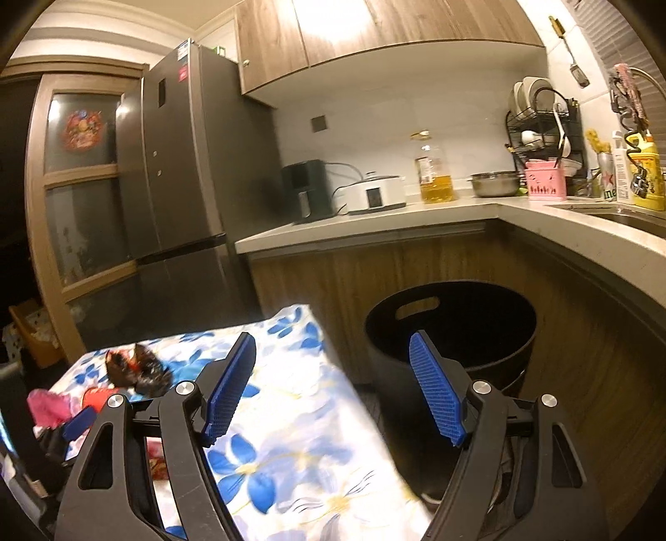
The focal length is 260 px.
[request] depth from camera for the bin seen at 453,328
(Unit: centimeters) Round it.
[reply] roughly 39 centimeters
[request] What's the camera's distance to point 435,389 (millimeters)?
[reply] roughly 84 millimeters
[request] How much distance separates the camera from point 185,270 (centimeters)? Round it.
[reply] roughly 97 centimeters
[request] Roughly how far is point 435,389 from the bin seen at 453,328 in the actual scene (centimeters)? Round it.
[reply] roughly 35 centimeters
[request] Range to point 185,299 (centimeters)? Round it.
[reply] roughly 103 centimeters
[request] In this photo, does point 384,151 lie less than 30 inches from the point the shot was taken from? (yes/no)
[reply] no
